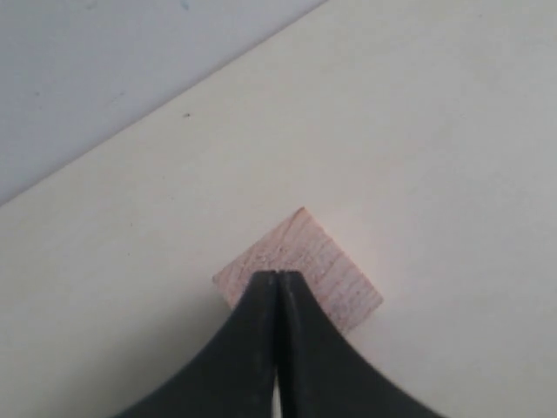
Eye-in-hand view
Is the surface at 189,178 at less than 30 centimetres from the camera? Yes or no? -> Yes.
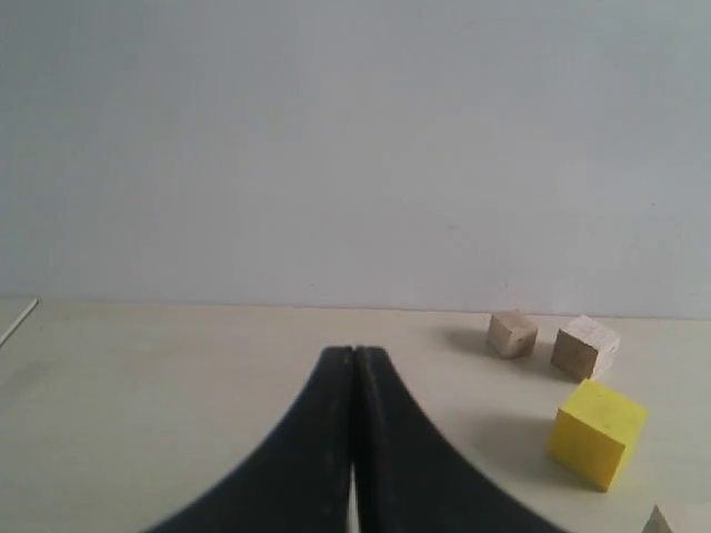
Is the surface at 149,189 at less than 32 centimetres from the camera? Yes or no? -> No.
